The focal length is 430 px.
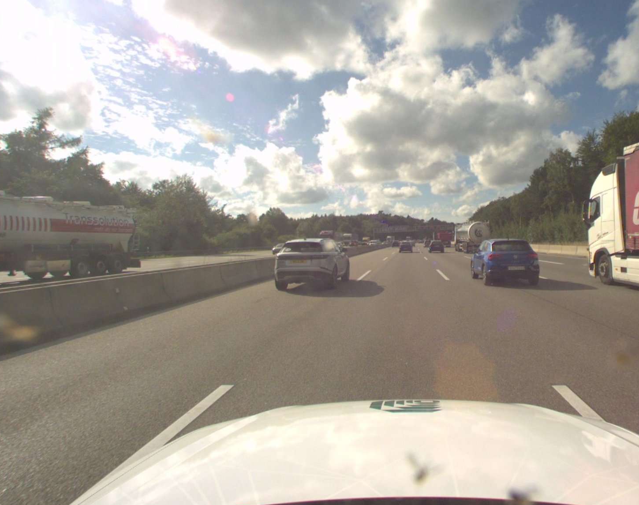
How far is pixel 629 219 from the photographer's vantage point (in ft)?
35.2

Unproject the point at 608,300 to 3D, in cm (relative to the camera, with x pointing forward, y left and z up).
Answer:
(911, -687, -115)

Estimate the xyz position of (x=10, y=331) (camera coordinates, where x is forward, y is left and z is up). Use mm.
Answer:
(7775, 4674, -1202)

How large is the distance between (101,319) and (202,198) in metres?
61.4

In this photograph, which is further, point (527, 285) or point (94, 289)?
point (527, 285)

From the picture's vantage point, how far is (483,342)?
5.99 meters

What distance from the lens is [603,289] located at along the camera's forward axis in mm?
10960

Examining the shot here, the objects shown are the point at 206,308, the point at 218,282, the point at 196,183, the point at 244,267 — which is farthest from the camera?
the point at 196,183

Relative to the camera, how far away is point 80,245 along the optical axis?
957 inches

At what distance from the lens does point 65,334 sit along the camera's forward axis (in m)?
8.42

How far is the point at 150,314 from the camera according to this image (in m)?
10.4

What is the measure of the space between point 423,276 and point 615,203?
7.90m

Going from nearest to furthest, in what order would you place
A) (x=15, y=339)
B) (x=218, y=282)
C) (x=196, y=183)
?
(x=15, y=339) → (x=218, y=282) → (x=196, y=183)

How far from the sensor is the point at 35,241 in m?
21.6

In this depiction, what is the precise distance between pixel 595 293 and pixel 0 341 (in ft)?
40.7

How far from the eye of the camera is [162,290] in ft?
39.8

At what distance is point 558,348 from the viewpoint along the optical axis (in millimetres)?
5345

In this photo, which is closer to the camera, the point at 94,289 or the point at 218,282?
the point at 94,289

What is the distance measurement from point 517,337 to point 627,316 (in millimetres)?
2994

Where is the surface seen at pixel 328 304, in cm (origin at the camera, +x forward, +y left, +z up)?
(1064, -31, -124)

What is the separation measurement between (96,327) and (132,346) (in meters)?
2.24

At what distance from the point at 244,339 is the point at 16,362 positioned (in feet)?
9.44

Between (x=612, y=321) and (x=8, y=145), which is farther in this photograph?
(x=8, y=145)
